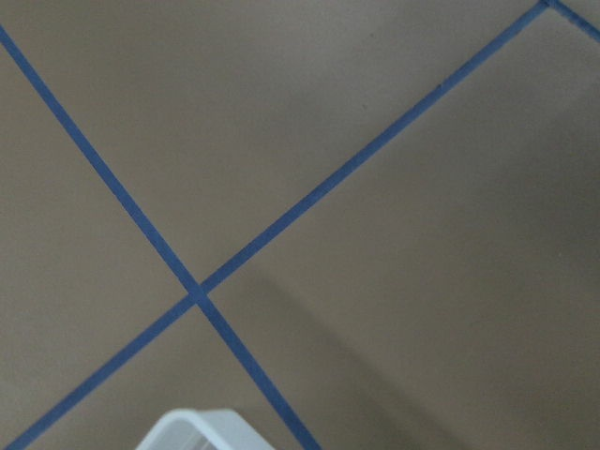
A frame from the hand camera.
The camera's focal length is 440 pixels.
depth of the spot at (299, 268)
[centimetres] 34.1 cm
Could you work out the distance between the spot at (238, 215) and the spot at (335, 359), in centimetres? 13.6 cm
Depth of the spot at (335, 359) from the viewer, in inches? 12.6 in
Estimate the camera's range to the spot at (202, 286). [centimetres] 34.3 cm
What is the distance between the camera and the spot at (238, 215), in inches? 14.1 in
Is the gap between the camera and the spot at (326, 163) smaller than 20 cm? no
